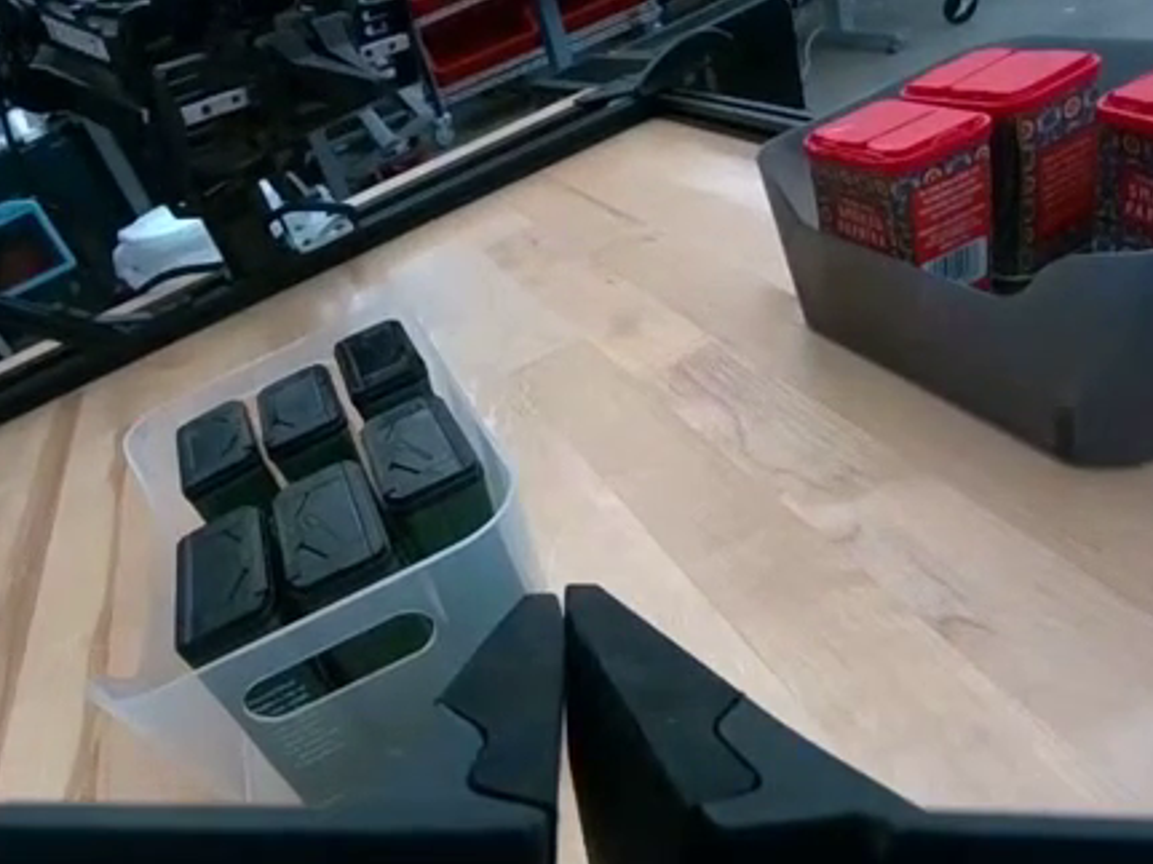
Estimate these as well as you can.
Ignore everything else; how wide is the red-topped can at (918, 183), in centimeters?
6.9 cm or so.
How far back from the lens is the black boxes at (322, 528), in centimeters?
It's about 25.7 cm away.
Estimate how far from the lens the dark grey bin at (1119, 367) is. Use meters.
Around 0.255 m.
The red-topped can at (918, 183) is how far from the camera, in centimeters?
Looks like 32.3 cm.
